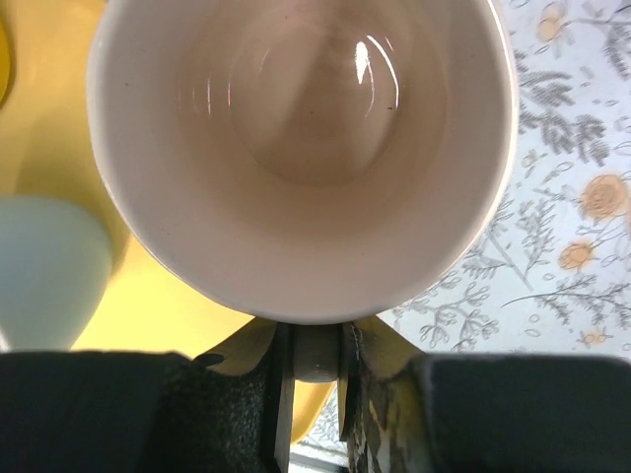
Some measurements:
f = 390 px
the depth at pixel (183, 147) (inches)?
Looks like 4.3in.
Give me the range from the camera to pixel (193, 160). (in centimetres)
I'd estimate 11.3cm.
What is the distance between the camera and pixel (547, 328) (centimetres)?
It's roughly 25.9cm from the lens.
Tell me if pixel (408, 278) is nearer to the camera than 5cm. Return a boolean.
false
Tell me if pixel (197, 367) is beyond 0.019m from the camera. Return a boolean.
true
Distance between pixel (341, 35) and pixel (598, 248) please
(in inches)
Somewhere around 8.3in.
